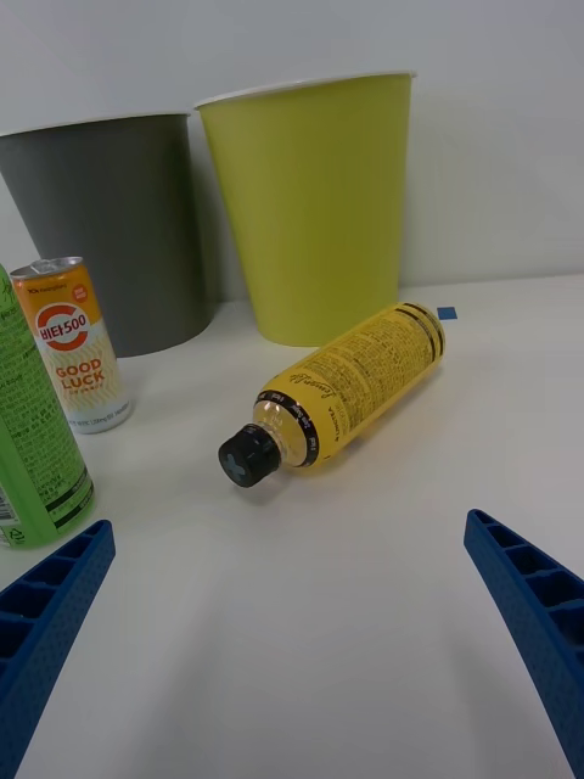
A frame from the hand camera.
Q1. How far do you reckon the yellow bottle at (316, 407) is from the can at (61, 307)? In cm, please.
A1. 19.9 cm

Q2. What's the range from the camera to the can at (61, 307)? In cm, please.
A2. 33.8 cm

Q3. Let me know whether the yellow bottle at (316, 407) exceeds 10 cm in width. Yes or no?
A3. no

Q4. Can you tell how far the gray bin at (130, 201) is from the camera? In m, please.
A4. 0.459 m

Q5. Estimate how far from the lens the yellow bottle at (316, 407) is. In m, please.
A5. 0.282 m

